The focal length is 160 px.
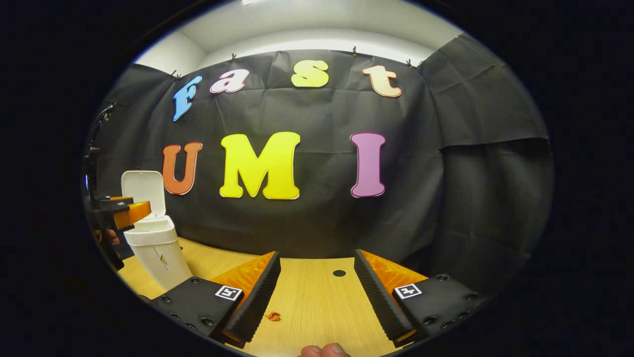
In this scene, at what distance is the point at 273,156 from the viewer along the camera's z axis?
1.960 feet

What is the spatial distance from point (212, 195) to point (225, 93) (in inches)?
23.16

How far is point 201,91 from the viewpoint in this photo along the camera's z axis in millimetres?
572

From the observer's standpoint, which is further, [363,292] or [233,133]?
[233,133]

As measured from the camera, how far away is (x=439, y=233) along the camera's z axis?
0.55m

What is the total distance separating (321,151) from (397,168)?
1.108 feet

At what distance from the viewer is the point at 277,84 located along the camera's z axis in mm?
643

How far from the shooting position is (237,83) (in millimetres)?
603

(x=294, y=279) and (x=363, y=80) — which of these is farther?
(x=363, y=80)

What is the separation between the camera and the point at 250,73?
2.020 ft

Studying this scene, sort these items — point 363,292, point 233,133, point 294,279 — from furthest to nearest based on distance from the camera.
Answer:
point 233,133 > point 294,279 > point 363,292

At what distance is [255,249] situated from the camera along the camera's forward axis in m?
0.64

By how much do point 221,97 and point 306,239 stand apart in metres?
0.90

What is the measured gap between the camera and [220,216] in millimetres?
594

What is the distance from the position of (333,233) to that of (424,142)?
658 millimetres

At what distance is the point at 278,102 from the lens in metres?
0.63

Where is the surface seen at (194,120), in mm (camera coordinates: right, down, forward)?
(-637, -370, 568)

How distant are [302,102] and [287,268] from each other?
84.0 cm

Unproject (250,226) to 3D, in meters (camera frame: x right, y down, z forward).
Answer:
(-0.285, 0.210, 0.608)

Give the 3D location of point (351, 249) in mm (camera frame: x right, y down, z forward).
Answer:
(160, 350, 658)

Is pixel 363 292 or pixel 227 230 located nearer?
pixel 363 292

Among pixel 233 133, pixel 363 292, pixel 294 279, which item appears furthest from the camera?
pixel 233 133

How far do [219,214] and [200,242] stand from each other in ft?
0.90
